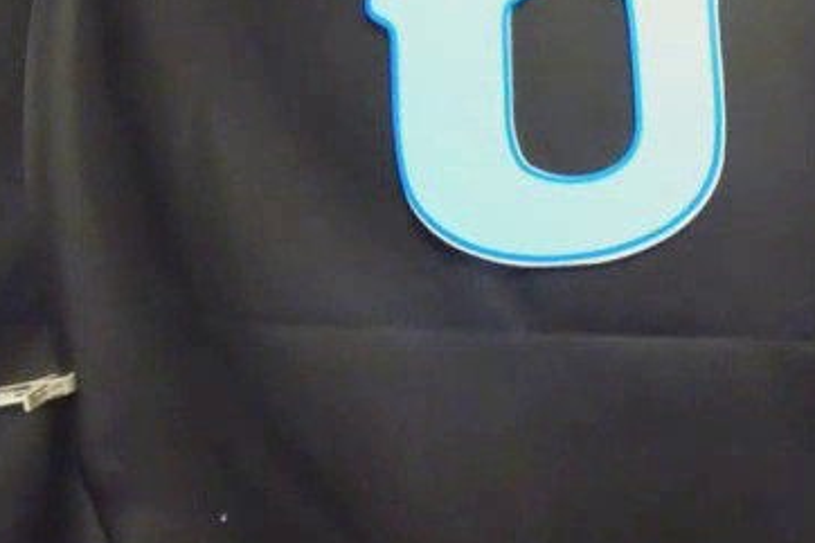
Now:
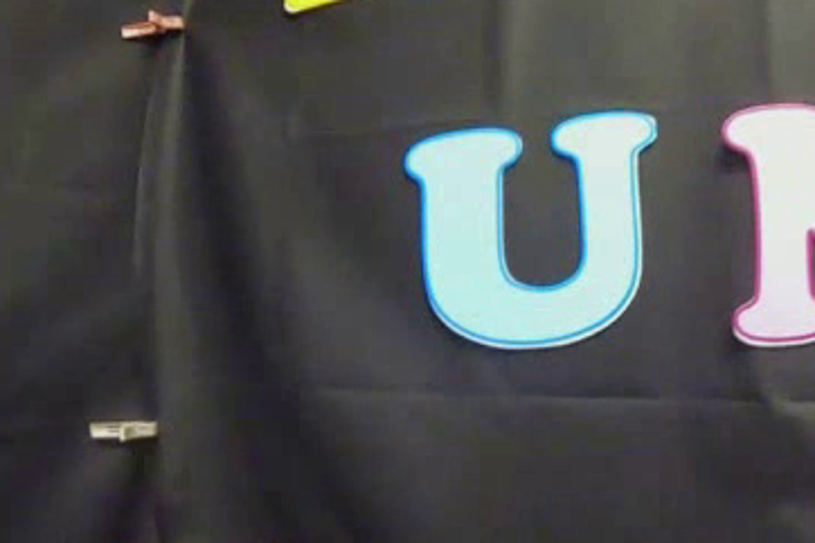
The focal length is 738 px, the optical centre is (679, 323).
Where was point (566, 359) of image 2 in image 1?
[610, 282]
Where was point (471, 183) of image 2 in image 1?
[465, 27]
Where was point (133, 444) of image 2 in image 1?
[49, 408]
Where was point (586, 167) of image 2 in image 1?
[640, 2]
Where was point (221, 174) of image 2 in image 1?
[129, 43]
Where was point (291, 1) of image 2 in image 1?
out of view
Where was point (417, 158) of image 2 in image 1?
out of view
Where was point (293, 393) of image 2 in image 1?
[231, 332]
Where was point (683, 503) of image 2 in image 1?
[775, 484]
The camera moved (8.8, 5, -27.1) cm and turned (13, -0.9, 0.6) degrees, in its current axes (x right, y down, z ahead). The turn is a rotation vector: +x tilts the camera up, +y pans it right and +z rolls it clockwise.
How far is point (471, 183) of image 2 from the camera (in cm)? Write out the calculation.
Match in image 1: (465, 27)
Lens distortion: too large to triangulate
Estimated depth: about 88.2 cm
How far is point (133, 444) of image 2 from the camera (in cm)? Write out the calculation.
Match in image 1: (49, 408)
Lens distortion: too large to triangulate
Estimated depth: about 86.2 cm
